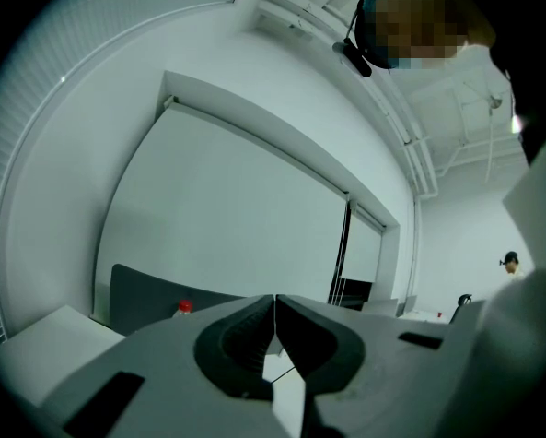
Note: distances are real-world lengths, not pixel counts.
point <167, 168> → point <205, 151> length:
7.3 in
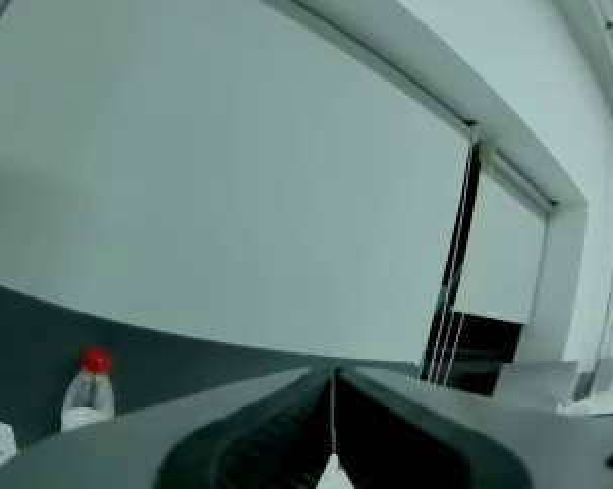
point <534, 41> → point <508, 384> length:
49.6 in
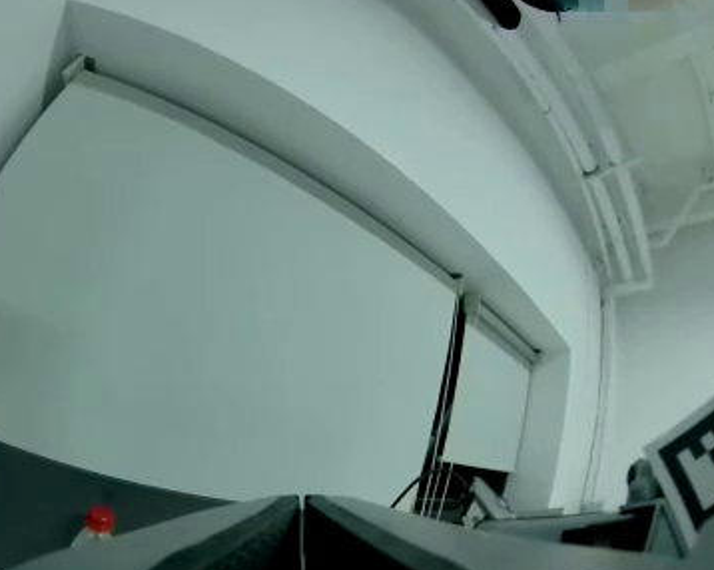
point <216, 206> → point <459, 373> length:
38.4 in
